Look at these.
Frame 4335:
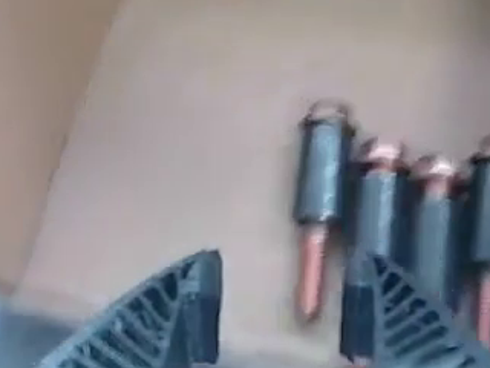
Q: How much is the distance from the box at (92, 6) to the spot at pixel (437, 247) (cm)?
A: The straight-line distance between the box at (92, 6) and the spot at pixel (437, 247) is 17.3cm.
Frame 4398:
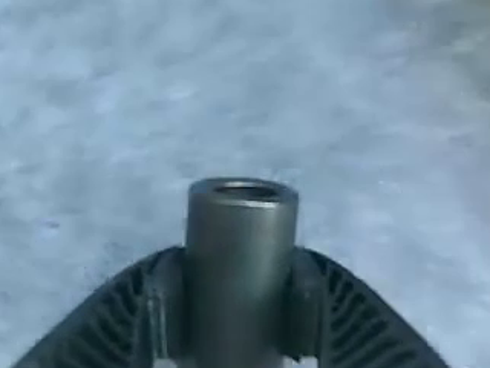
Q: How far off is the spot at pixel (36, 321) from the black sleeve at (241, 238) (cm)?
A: Between the black sleeve at (241, 238) and the spot at pixel (36, 321), the distance is 6.5cm.
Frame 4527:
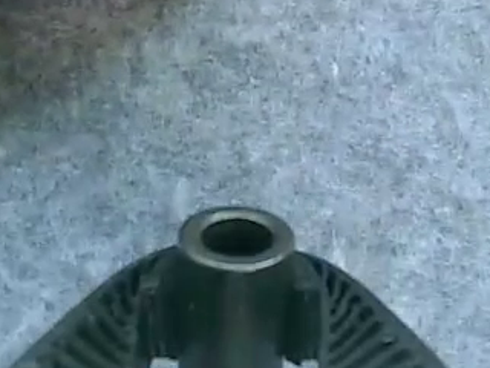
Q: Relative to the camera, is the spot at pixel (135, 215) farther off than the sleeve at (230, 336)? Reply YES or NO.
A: YES
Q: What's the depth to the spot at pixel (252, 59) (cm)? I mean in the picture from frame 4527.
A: Along the camera's viewing axis, the spot at pixel (252, 59) is 18.8cm out.
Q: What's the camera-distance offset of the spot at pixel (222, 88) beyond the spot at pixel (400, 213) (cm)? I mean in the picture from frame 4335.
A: The distance from the camera to the spot at pixel (222, 88) minus the distance to the spot at pixel (400, 213) comes out to 5.5cm.
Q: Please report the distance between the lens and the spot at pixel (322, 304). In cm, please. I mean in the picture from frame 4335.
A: The range from the camera to the spot at pixel (322, 304) is 23.3cm.
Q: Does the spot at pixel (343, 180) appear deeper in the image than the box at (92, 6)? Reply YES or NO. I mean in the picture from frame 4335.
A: NO
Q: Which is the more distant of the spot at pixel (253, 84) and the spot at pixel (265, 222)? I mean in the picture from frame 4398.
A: Measured from the camera, the farther of the spot at pixel (253, 84) and the spot at pixel (265, 222) is the spot at pixel (253, 84).
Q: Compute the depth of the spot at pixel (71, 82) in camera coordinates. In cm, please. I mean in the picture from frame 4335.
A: The estimated depth of the spot at pixel (71, 82) from the camera is 28.5cm.
